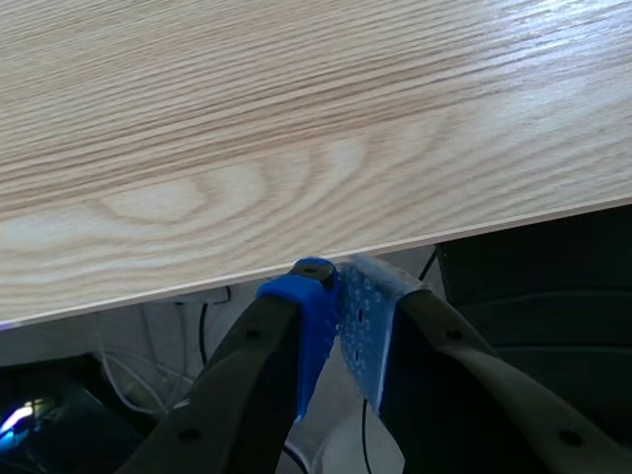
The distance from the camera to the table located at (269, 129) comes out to 0.162 m.
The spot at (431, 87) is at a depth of 0.155 m.
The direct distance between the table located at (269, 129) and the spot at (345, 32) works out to 0.038 m.
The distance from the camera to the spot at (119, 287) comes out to 0.164 m.
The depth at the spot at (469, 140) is 0.152 m.
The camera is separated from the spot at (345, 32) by 0.162 m.
